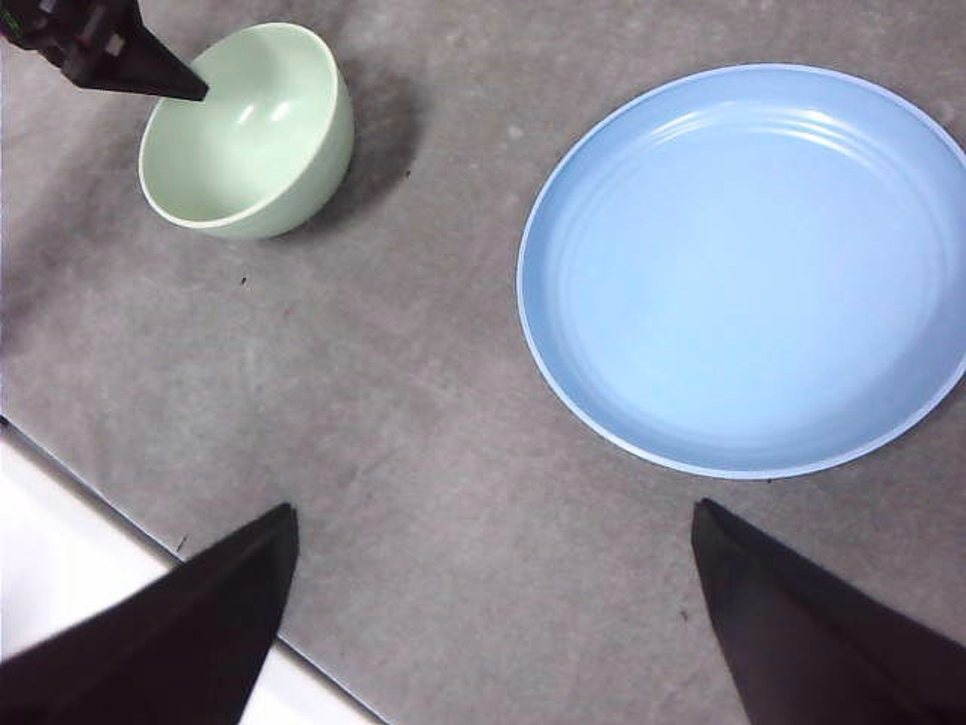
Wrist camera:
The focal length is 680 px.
Q1. How far do the fingertips need to slide left or right to match up with the green bowl at column 239, row 165, in inches? A rough figure will do.
A1. 6 inches to the left.

Q2. tcp to the blue plate at column 743, row 271 along the approach axis, how far
[inches] A rough figure will do.
A2. 8 inches.

Q3. Relative to the gripper, how far over to the left or right is the blue plate at column 743, row 271, in inches? A rough figure will do.
A3. 5 inches to the right.

Q4. the depth at the green bowl at column 239, row 165, in inches? A rough figure will do.
A4. 17 inches.

